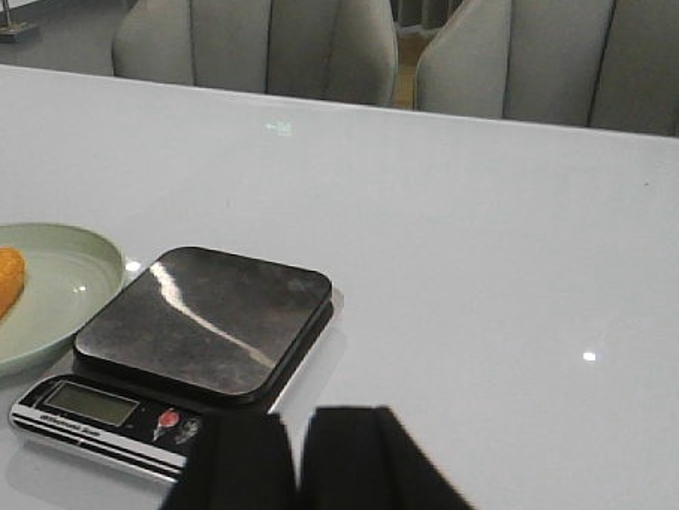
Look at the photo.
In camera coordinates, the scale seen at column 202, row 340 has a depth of 45.6 cm.
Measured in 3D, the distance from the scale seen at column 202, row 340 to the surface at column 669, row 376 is 29.9 cm.
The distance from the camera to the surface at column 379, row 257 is 62.0 cm.
